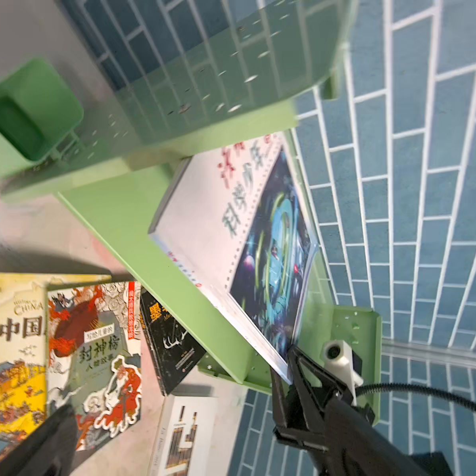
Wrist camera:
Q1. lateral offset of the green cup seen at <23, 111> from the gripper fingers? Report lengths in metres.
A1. 0.210 metres to the left.

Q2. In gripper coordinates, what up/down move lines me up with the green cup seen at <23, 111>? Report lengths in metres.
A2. 0.094 metres up.

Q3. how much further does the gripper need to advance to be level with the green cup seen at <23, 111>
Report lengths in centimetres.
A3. Approximately 30.5 centimetres.

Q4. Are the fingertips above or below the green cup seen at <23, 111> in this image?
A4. Below.

